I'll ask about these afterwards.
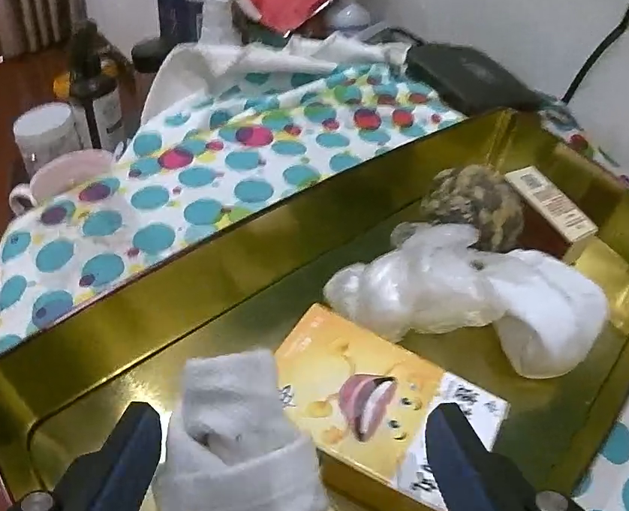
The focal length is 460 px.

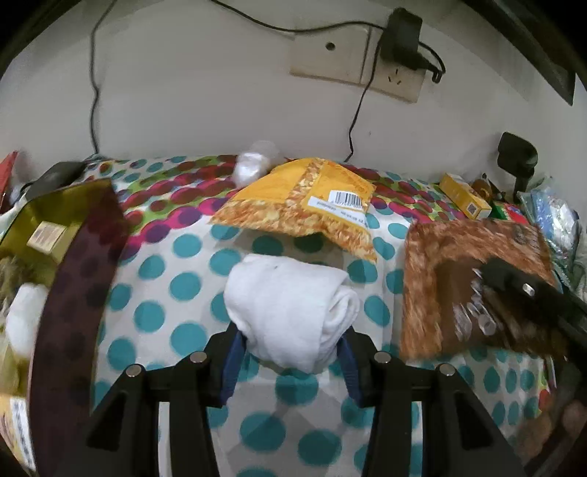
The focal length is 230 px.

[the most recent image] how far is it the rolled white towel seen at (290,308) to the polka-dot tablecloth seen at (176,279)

100mm

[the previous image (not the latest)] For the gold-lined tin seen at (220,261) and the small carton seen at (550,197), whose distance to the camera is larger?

My answer is the small carton.

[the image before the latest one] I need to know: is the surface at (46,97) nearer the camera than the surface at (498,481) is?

No.

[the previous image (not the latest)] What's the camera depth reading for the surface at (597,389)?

Roughly 190mm from the viewpoint.

